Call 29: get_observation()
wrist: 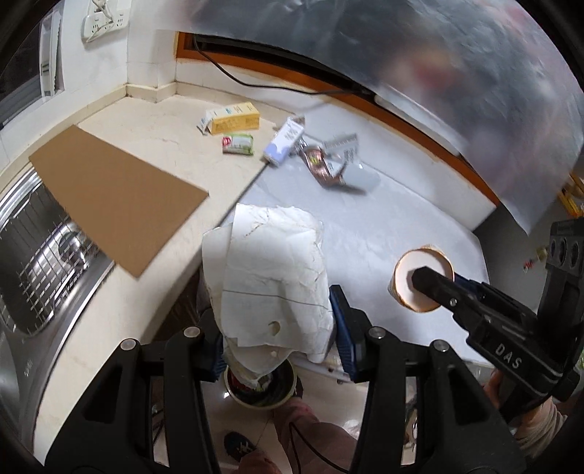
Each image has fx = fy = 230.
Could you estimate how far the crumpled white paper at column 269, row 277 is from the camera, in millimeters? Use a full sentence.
The crumpled white paper at column 269, row 277 appears at a camera distance of 89 millimeters.
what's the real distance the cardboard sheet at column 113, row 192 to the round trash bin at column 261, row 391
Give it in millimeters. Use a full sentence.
Between the cardboard sheet at column 113, row 192 and the round trash bin at column 261, row 391, the distance is 789 millimeters.
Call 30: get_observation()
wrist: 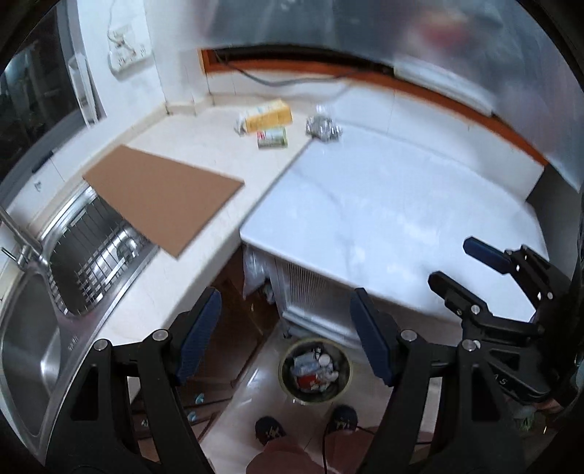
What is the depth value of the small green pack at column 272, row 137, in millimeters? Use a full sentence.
The depth of the small green pack at column 272, row 137 is 444 millimeters.
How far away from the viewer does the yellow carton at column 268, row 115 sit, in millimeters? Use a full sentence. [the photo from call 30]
The z-distance from the camera to the yellow carton at column 268, row 115 is 480 millimeters.
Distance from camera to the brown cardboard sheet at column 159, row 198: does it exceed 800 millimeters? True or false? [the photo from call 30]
false
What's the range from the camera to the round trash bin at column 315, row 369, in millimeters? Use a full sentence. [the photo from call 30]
The z-distance from the camera to the round trash bin at column 315, row 369 is 694 millimeters.
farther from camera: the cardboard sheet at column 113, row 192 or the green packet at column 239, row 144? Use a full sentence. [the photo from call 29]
Checking the cardboard sheet at column 113, row 192 against the green packet at column 239, row 144, the farther from the camera turns out to be the green packet.
